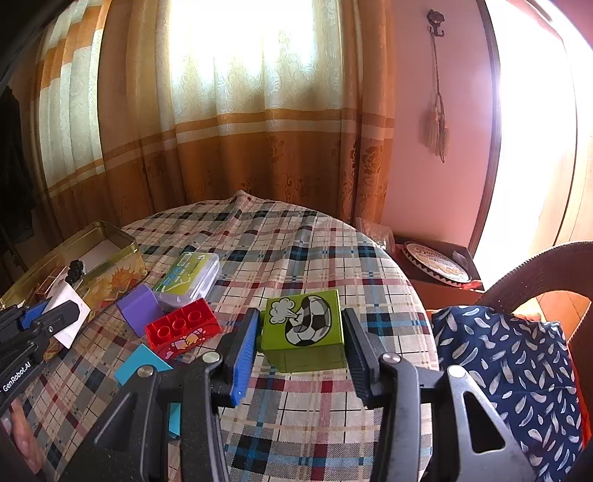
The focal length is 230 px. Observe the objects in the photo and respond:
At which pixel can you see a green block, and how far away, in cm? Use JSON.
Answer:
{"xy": [302, 333], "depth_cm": 9.8}

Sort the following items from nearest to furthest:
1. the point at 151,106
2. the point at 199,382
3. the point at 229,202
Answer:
the point at 199,382
the point at 229,202
the point at 151,106

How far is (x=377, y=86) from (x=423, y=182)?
0.39 metres

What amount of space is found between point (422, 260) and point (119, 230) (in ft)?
2.38

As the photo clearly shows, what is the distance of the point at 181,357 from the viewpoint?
0.529 feet

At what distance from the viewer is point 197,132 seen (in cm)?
57.5

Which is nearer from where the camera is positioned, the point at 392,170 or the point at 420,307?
the point at 420,307

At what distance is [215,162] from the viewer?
0.64 metres

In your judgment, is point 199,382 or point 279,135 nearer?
point 199,382

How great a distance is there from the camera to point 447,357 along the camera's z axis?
0.23 meters

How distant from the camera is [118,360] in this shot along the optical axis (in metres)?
0.15

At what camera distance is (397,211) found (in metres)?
0.74

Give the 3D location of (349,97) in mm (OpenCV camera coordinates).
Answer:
(122, -384, 448)

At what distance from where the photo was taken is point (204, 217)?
1.259 feet

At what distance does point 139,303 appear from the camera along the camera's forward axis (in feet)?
0.55

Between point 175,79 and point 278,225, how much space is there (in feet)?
2.00

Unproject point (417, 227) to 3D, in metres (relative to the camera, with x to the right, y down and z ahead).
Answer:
(0.442, -0.104, 0.769)

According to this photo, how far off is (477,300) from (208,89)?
858mm
